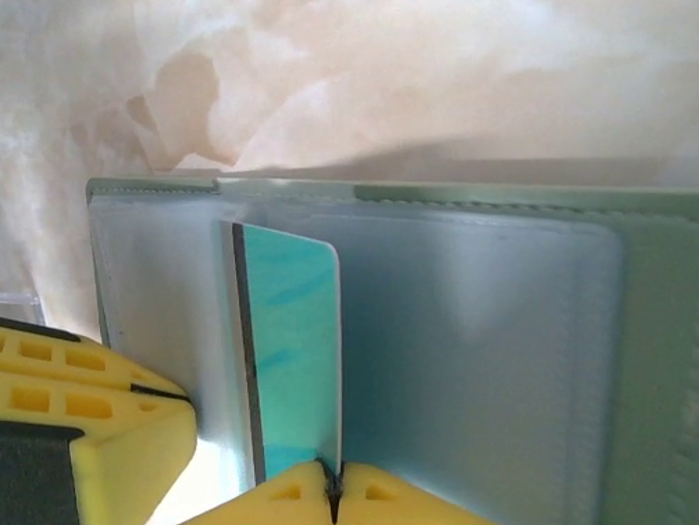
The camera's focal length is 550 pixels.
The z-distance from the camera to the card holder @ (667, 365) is 7cm.
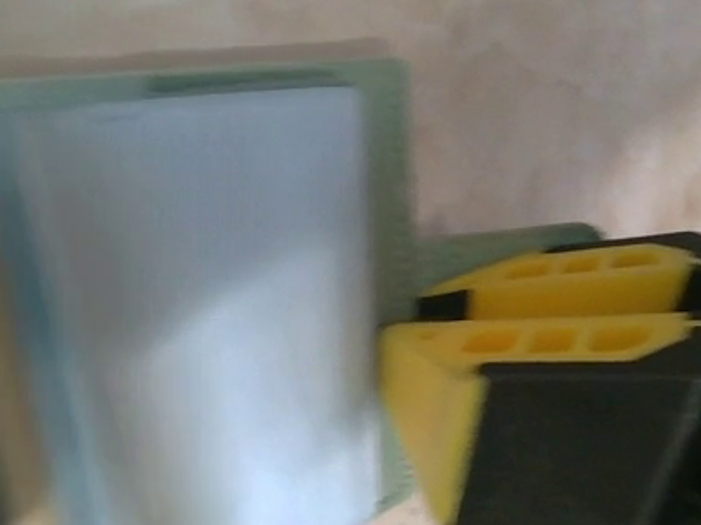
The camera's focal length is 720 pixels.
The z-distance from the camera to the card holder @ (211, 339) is 12cm.
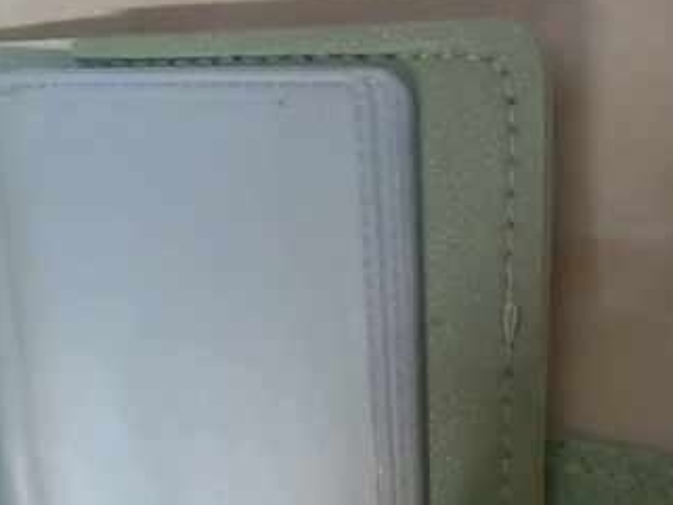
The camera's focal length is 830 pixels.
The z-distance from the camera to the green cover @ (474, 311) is 8cm.
